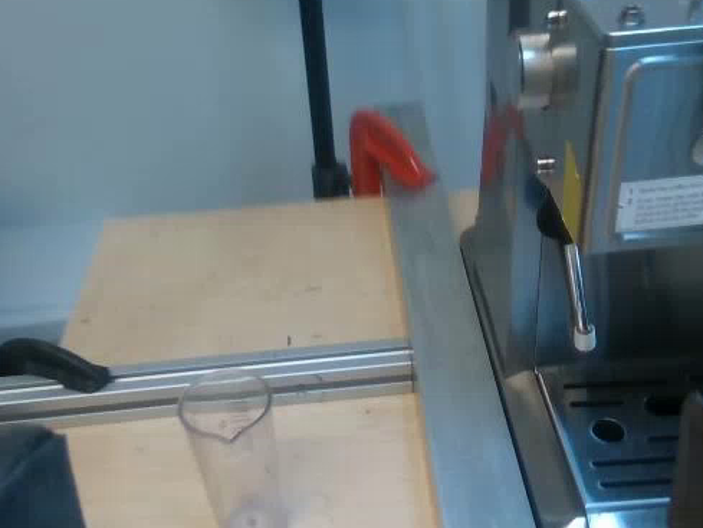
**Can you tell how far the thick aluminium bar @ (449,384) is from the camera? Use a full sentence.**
The camera is separated from the thick aluminium bar @ (449,384) by 566mm.

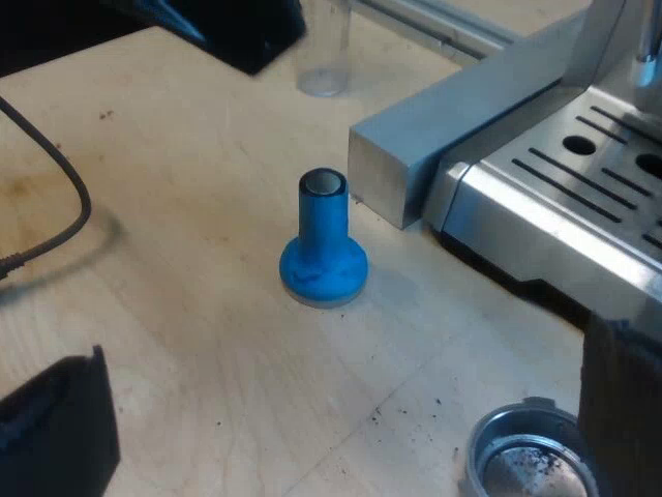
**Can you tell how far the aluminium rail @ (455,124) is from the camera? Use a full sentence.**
The camera is separated from the aluminium rail @ (455,124) by 386mm.

